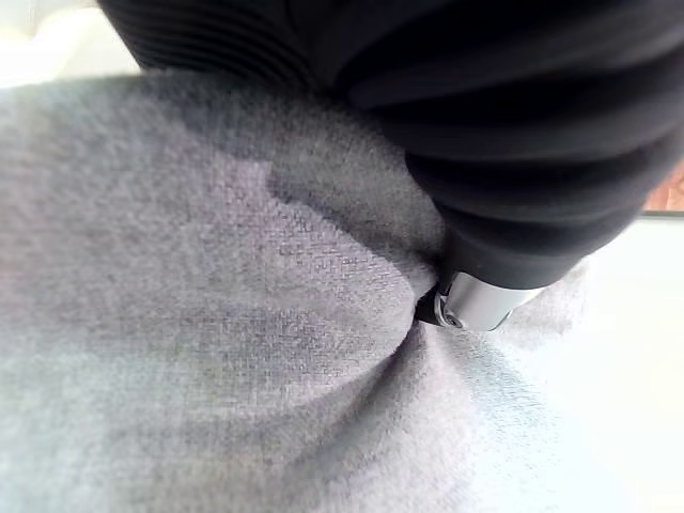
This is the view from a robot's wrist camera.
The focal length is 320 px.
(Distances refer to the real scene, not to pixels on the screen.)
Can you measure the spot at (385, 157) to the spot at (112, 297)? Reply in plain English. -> Roughly 76 millimeters in a straight line.
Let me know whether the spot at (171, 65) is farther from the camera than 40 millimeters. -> yep
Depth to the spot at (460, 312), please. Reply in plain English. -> I'd say 91 millimeters.
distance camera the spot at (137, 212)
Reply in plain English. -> The camera is 74 millimeters from the spot at (137, 212).
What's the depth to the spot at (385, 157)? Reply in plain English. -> I'd estimate 79 millimeters.
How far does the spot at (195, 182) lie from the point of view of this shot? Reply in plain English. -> The camera is 74 millimeters from the spot at (195, 182).
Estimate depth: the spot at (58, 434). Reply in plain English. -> Maybe 89 millimeters.
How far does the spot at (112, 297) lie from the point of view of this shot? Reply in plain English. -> I'd estimate 82 millimeters.
